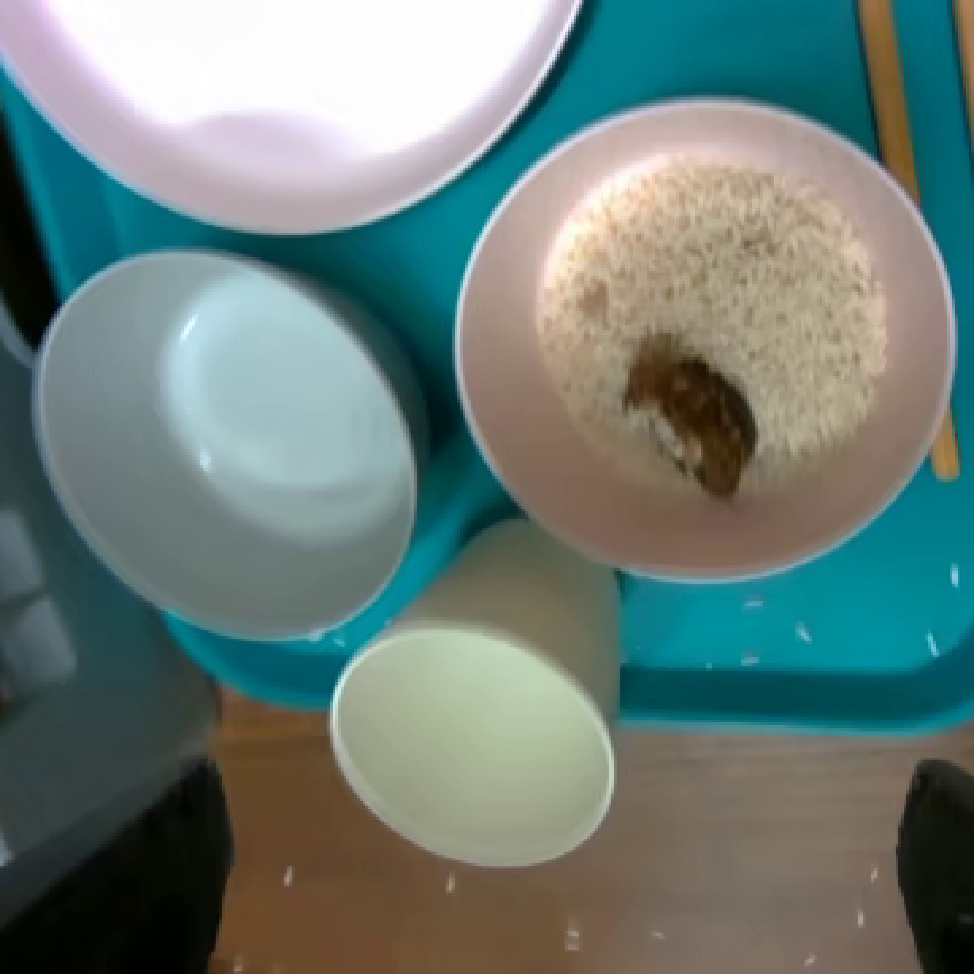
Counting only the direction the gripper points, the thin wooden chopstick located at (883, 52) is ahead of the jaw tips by 6.7 inches.
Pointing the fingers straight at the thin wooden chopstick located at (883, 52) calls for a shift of 3.1 inches to the right and 3.1 inches up.
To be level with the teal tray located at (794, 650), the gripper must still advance 6.8 inches.
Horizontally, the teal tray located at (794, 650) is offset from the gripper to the right.
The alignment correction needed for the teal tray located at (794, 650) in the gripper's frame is 3.0 inches to the right and 4.0 inches down.
